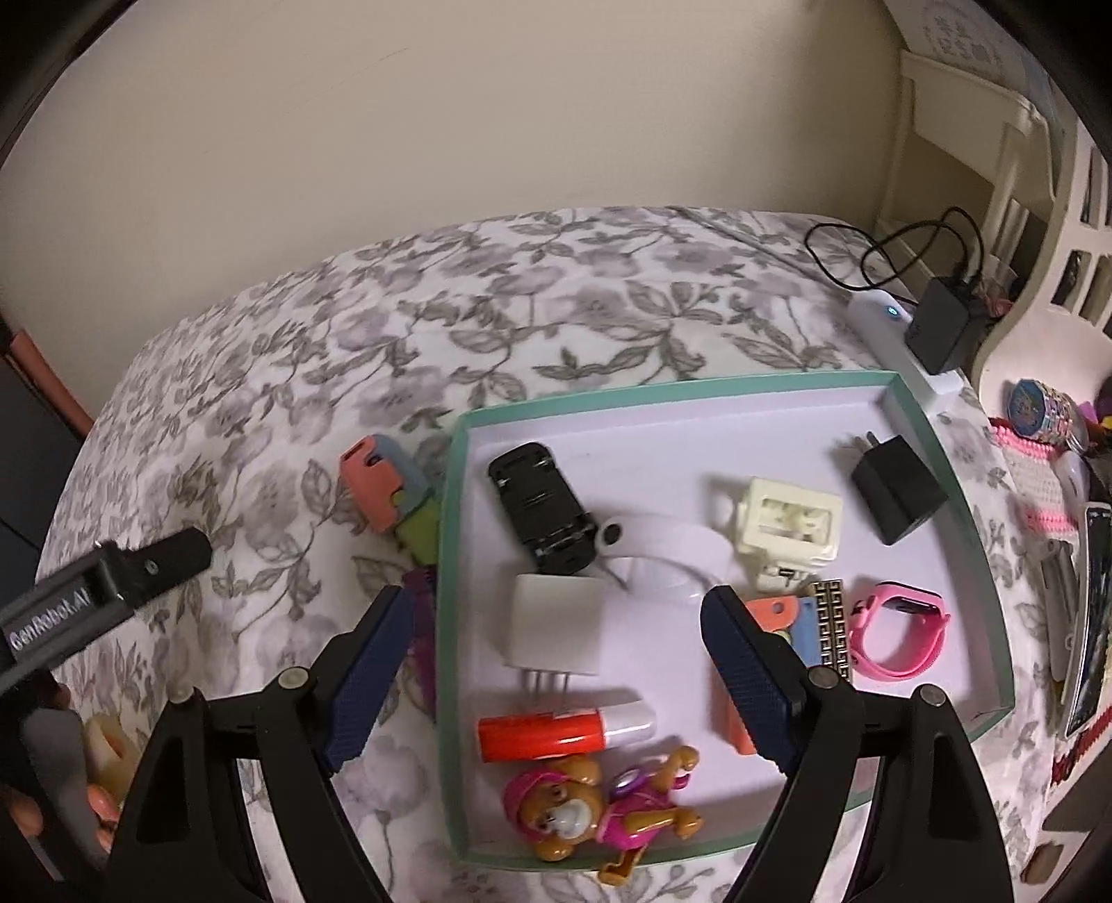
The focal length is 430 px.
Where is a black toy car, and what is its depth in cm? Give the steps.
Location: (543, 508)
Opposite edges: (511, 530), (574, 494)
Apparent size = sqrt((574 - 511)**2 + (530 - 494)**2) = 73 px
Actual size ~ 3.4 cm
Depth = focal length * actual size / apparent size = 430 * 3.4 / 73 = 20.0 cm
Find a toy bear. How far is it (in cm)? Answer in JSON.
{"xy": [598, 813], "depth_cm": 12.1}
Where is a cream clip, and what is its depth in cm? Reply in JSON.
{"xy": [789, 522], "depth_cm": 17.7}
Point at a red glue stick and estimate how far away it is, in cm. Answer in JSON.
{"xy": [557, 733], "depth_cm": 14.7}
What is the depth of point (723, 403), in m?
0.234
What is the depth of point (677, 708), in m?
0.165
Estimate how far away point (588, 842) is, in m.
0.121
